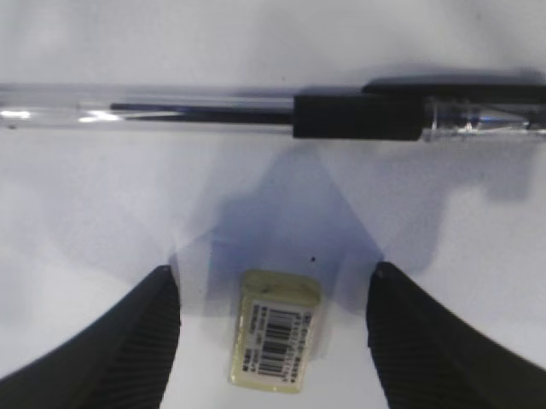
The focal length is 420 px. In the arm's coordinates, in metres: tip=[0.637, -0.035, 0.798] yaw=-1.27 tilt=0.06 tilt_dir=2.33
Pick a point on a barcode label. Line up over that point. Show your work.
Barcode label: at (275, 331)
Spot straight below the gripper: (270, 275)
Offset right in the image ≈ 0.002 m
Offset up in the image ≈ -0.009 m
Image right, in the arm's axes = (cos(yaw), sin(yaw)) = (cos(-1.27), sin(-1.27)) = (0.296, -0.955)
Image up, in the arm's axes = (-sin(yaw), cos(yaw)) = (0.955, 0.296)
Move = offset right * image right + offset up * image up = 0.002 * (0.296, -0.955) + (-0.009) * (0.955, 0.296) = (-0.008, -0.005) m
Goal = tip + move = (0.637, -0.035) + (-0.008, -0.005) = (0.629, -0.040) m
Distance to move = sqrt((-0.008)^2 + (-0.005)^2) = 0.009 m
Lined up already (within 0.02 m)? 0.009 < 0.02, so yes
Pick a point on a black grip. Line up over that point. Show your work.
Black grip: at (358, 117)
Spot straight below the gripper: (270, 275)
Offset right in the image ≈ 0.020 m
Offset up in the image ≈ 0.049 m
Image right, in the arm's axes = (cos(yaw), sin(yaw)) = (cos(-1.27), sin(-1.27)) = (0.296, -0.955)
Image up, in the arm's axes = (-sin(yaw), cos(yaw)) = (0.955, 0.296)
Move = offset right * image right + offset up * image up = 0.020 * (0.296, -0.955) + 0.049 * (0.955, 0.296) = (0.053, -0.005) m
Goal = tip + move = (0.637, -0.035) + (0.053, -0.005) = (0.690, -0.040) m
Distance to move = sqrt(0.053^2 + (-0.005)^2) = 0.053 m
Lined up already (within 0.02 m)? 0.053 >= 0.02, so no
